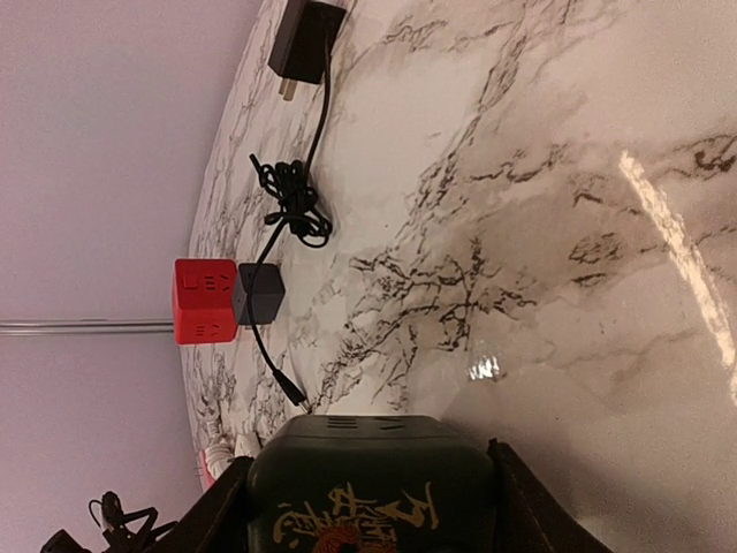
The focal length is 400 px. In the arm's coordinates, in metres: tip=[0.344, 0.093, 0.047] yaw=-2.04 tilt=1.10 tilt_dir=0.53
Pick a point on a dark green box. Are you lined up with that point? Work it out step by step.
Dark green box: at (369, 485)
Where the gripper would land, going straight down: (476, 438)
Error right in the image ≈ 0.020 m (as if seen from straight overhead; perspective puts the point's pixel left of the landing spot)
Error up in the image ≈ 0.008 m (as if seen from straight overhead; perspective puts the point's pixel below the landing spot)
Image right, in the arm's axes = (cos(yaw), sin(yaw)) = (cos(-2.04), sin(-2.04)) = (-0.452, -0.892)
Image up, in the arm's axes = (-sin(yaw), cos(yaw)) = (0.892, -0.452)
Move = error right · image right + error up · image up = 0.020 · (-0.452, -0.892) + 0.008 · (0.892, -0.452) = (-0.002, -0.021) m
Goal = tip + move = (0.344, 0.093) + (-0.002, -0.021) = (0.342, 0.072) m
Distance to move = √((-0.002)² + (-0.021)²) = 0.021 m
Lined up (within 0.02 m)? 0.021 ≥ 0.02, so no
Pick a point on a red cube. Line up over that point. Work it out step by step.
Red cube: at (204, 302)
Where the gripper would land, going straight down: (476, 438)
Error right in the image ≈ -0.268 m
Error up in the image ≈ 0.040 m
Image right, in the arm's axes = (cos(yaw), sin(yaw)) = (cos(-2.04), sin(-2.04)) = (-0.452, -0.892)
Image up, in the arm's axes = (-sin(yaw), cos(yaw)) = (0.892, -0.452)
Move = error right · image right + error up · image up = -0.268 · (-0.452, -0.892) + 0.040 · (0.892, -0.452) = (0.157, 0.221) m
Goal = tip + move = (0.344, 0.093) + (0.157, 0.221) = (0.501, 0.314) m
Distance to move = √(0.157² + 0.221²) = 0.271 m
Lined up already (within 0.02 m)? 0.271 ≥ 0.02, so no
